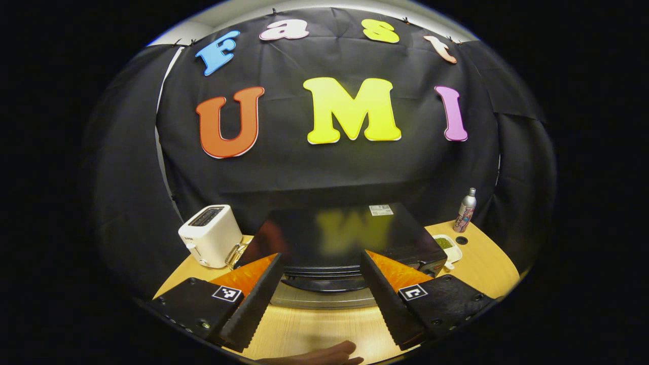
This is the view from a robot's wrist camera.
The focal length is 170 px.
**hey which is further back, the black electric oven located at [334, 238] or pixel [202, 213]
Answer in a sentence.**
Between the black electric oven located at [334, 238] and pixel [202, 213], the one lying at greater depth is pixel [202, 213].

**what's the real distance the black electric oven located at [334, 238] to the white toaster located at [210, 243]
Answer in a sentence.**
The segment joining the black electric oven located at [334, 238] and the white toaster located at [210, 243] has a length of 12.9 inches.

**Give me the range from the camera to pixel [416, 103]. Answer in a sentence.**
From the lens, pixel [416, 103] is about 18.6 inches away.

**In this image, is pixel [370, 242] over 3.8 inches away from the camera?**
Yes.

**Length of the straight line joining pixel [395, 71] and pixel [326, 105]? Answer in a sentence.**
The estimated distance from pixel [326, 105] to pixel [395, 71] is 14.3 inches.

